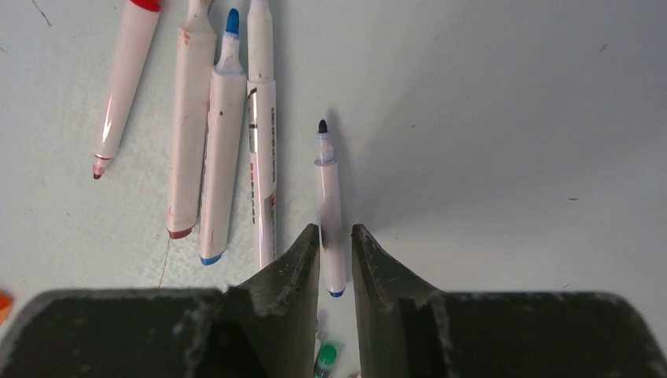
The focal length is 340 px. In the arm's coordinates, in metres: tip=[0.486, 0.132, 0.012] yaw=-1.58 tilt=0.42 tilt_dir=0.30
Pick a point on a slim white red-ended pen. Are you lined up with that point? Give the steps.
Slim white red-ended pen: pixel (116, 117)
Spot straight below the gripper: (334, 230)
Gap right in the image ~ -0.087 m
Gap up in the image ~ 0.049 m
Image right, in the arm's axes = (cos(yaw), sin(yaw)) = (cos(-1.58), sin(-1.58)) = (-0.009, -1.000)
Image up, in the arm's axes = (-sin(yaw), cos(yaw)) = (1.000, -0.009)
Move = gap right * image right + gap up * image up = -0.087 * (-0.009, -1.000) + 0.049 * (1.000, -0.009) = (0.050, 0.087) m
Goal = tip + move = (0.486, 0.132) + (0.050, 0.087) = (0.536, 0.219) m
Length of the move = sqrt(0.050**2 + 0.087**2) = 0.100 m
Lined up (within 0.02 m)? 0.100 >= 0.02, so no
